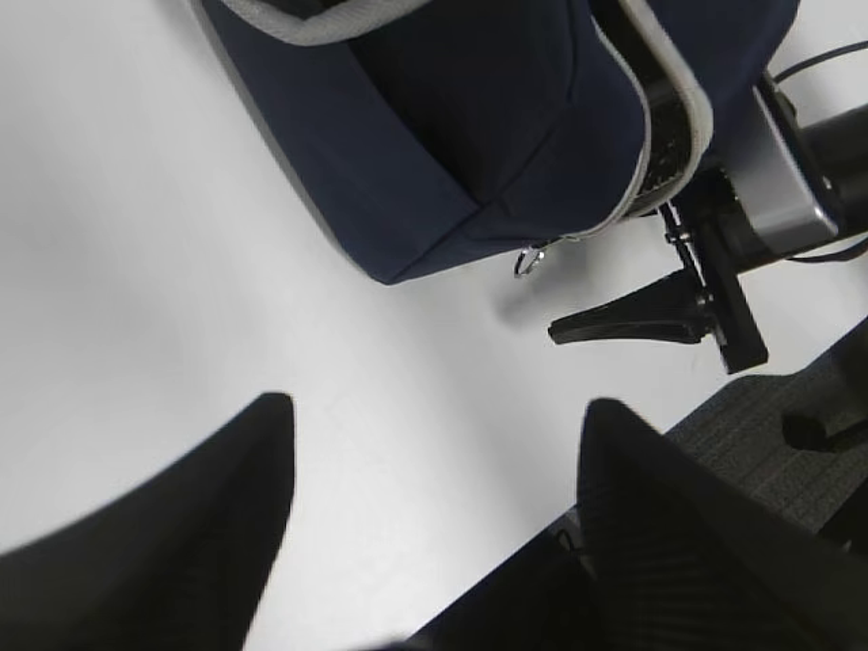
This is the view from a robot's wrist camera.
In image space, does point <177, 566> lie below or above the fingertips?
Below

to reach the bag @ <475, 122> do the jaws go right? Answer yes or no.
Yes

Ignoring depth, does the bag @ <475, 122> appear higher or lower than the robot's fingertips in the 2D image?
Higher

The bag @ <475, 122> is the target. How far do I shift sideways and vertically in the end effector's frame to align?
Right by 1.0 centimeters; up by 5.2 centimeters

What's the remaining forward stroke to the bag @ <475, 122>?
Around 13.2 centimeters

